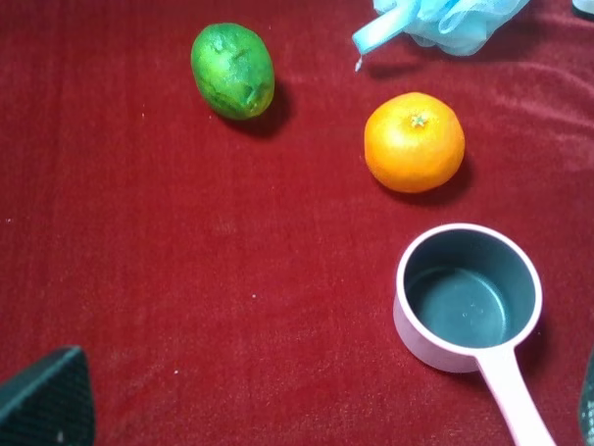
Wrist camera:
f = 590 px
Counting only the direction the gripper points, the orange at x=415, y=143 is ahead of the jaw tips by 12 inches.
In the photo, the orange at x=415, y=143 is found to the right of the gripper.
